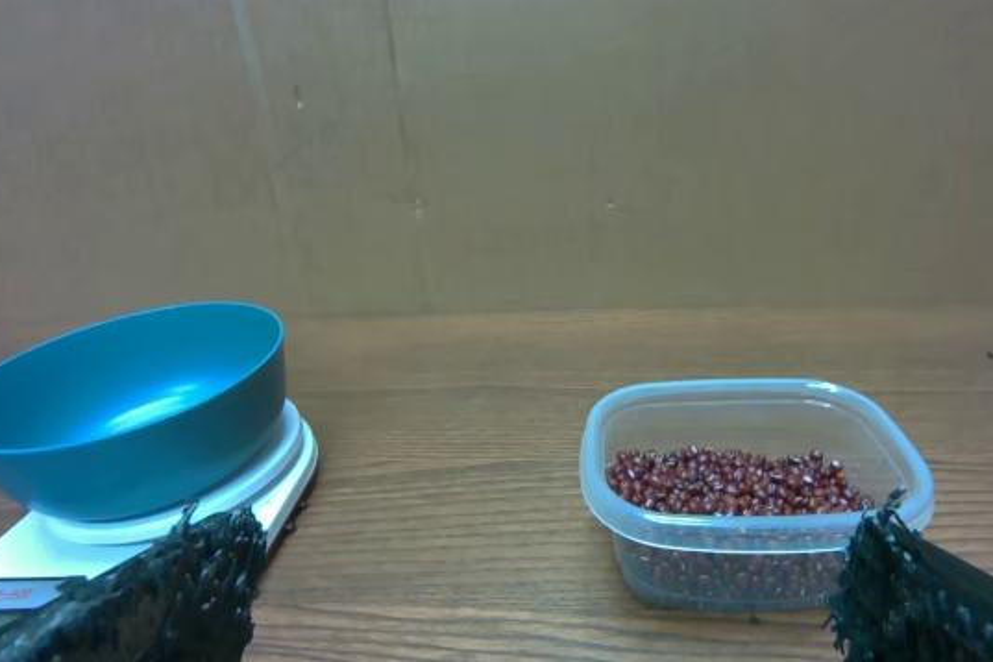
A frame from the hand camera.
### What left-right shift would put the TCP in line with the teal-blue bowl near 126,407? Tell me briefly.
Estimate: 29 centimetres left.

### how far forward along the approach axis is the teal-blue bowl near 126,407 relative to the finger tips
Tell me briefly.
Around 27 centimetres to go.

